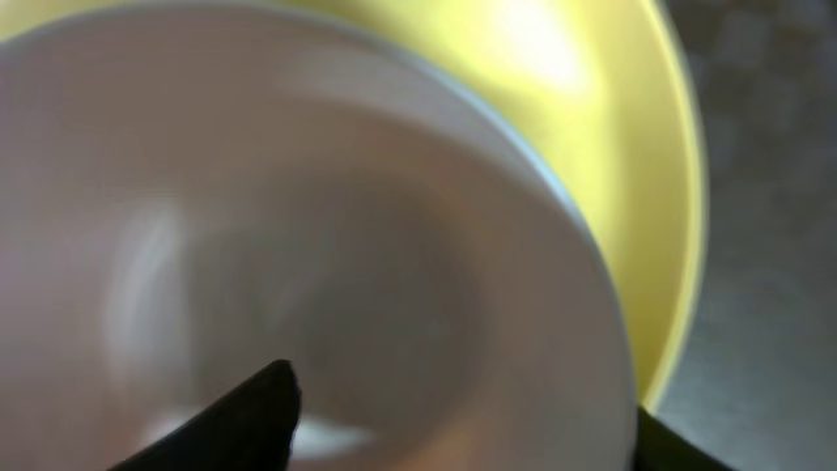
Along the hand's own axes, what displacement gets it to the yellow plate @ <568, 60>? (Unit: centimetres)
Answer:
Right 3.7 centimetres, up 6.5 centimetres, forward 4.2 centimetres.
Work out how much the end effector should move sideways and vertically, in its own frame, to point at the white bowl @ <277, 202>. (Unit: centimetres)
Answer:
Left 3.5 centimetres, up 3.3 centimetres.
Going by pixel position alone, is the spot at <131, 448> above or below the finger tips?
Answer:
Below.
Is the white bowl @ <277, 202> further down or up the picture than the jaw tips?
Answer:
Up.
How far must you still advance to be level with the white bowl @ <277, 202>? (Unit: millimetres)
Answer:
29 millimetres.
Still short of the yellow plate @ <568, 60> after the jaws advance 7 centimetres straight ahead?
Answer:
No.
